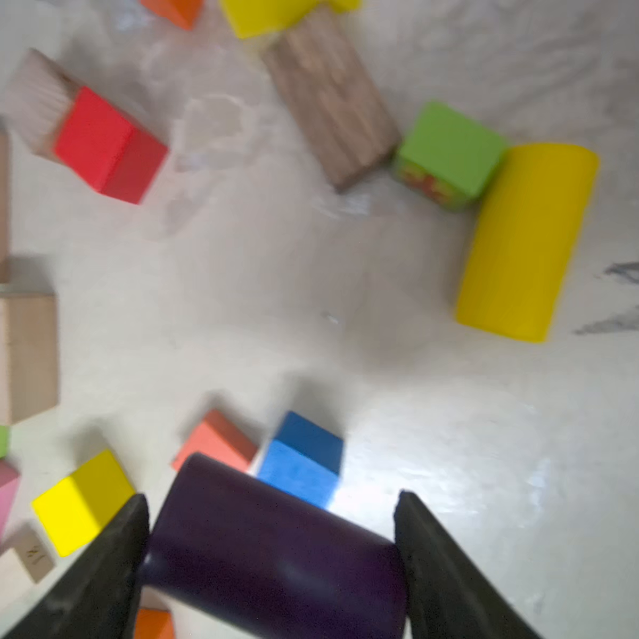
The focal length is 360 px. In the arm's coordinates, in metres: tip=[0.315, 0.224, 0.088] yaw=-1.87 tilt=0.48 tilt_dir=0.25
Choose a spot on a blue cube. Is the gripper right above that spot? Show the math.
Blue cube: at (300, 465)
Spot straight below the gripper: (273, 521)
Offset right in the image ≈ -0.001 m
Offset up in the image ≈ -0.006 m (measured in the arm's xy plane; from this camera angle, the point appears above the landing spot)
Image right, in the arm's axes = (cos(yaw), sin(yaw)) = (cos(-1.87), sin(-1.87)) = (-0.295, -0.956)
Image up, in the arm's axes = (-sin(yaw), cos(yaw)) = (0.956, -0.295)
Move = offset right * image right + offset up * image up = -0.001 * (-0.295, -0.956) + (-0.006) * (0.956, -0.295) = (-0.005, 0.003) m
Goal = tip + move = (0.315, 0.224) + (-0.005, 0.003) = (0.310, 0.227) m
Length of the move = sqrt((-0.005)^2 + 0.003^2) = 0.006 m
Lined up (within 0.02 m)? 0.006 < 0.02, so yes
